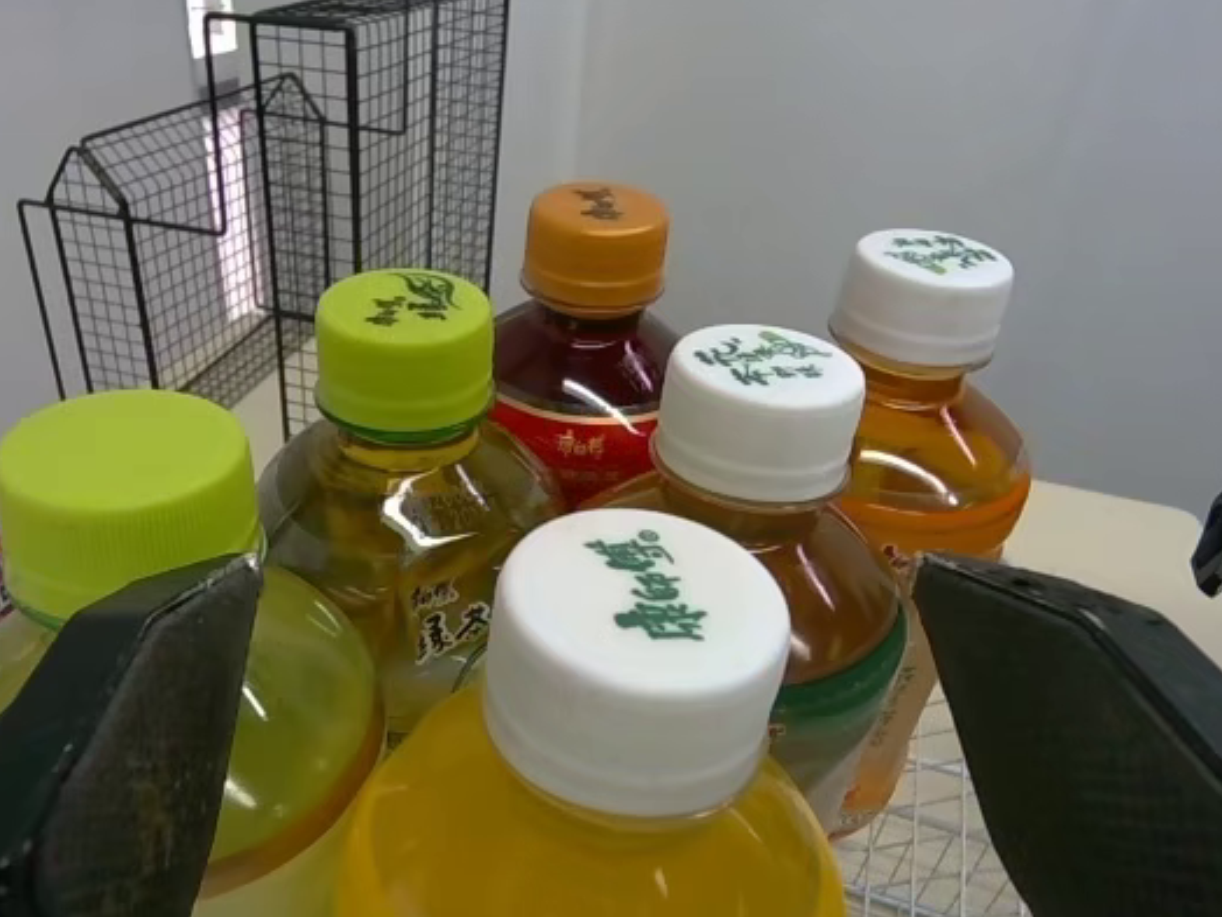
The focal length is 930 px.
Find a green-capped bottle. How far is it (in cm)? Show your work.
Location: (399, 502)
Opposite edges: (328, 292), (463, 661)
Span in the image = sqrt((463 - 328)^2 + (661 - 292)^2) = 393 px
True span ≈ 7.0 cm
Distance = focal length * true span / span in the image = 930 * 7.0 / 393 = 16.6 cm
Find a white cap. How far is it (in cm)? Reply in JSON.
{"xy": [637, 626], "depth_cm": 8.6}
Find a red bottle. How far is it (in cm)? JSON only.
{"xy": [581, 351], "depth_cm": 20.6}
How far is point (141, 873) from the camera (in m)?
0.068
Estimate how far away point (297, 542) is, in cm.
16.8
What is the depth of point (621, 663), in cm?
8.3
